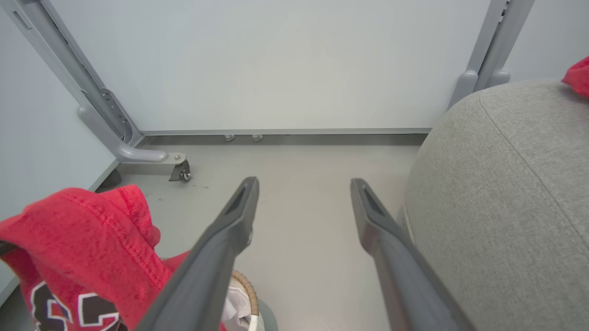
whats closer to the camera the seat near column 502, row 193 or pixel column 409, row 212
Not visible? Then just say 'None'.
The seat near column 502, row 193

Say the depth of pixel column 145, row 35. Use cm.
53.9 cm

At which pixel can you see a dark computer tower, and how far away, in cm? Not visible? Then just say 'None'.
None

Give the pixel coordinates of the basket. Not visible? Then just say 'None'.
column 247, row 288

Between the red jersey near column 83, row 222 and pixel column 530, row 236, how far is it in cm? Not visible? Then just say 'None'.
33.5 cm

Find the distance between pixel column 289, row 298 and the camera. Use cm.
44.3 cm

